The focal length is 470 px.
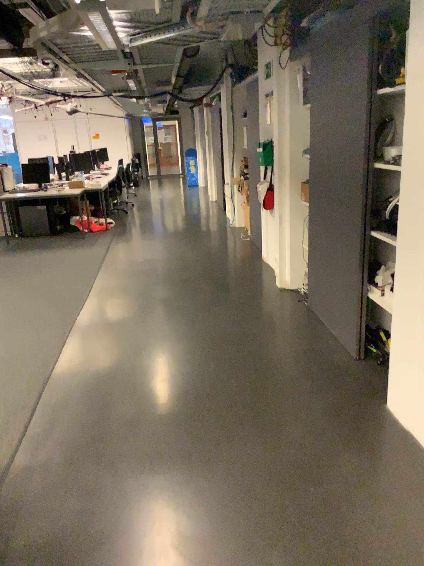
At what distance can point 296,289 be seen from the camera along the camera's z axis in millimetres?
4363

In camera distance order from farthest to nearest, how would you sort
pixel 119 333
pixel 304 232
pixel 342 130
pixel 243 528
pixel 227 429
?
1. pixel 304 232
2. pixel 119 333
3. pixel 342 130
4. pixel 227 429
5. pixel 243 528

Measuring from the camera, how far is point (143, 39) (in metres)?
3.22

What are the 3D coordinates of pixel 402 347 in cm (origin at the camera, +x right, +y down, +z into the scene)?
(94, 35, 231)

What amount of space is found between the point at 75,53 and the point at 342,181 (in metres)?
2.37

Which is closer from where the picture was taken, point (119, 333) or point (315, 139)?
point (315, 139)

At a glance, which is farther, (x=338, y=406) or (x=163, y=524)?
(x=338, y=406)

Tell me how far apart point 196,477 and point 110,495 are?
0.38m

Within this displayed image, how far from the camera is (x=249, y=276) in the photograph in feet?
16.0

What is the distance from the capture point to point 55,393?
290 centimetres

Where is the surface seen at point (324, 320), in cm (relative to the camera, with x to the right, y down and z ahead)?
(89, 34, 366)

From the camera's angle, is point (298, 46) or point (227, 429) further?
point (298, 46)

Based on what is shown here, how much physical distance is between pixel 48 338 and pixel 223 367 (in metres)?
1.49

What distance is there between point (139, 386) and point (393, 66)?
2312mm

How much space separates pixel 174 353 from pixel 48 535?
5.26 ft

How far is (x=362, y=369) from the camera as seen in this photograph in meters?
3.00

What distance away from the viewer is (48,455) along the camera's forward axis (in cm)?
234

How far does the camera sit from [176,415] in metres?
2.61

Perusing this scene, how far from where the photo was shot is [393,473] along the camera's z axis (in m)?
2.08

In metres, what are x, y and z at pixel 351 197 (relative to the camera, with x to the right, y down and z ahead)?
(0.87, -0.50, 2.92)

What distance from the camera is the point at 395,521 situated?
1831 mm

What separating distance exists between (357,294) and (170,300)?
6.28 feet

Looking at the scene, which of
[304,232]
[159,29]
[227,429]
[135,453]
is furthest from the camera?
[304,232]
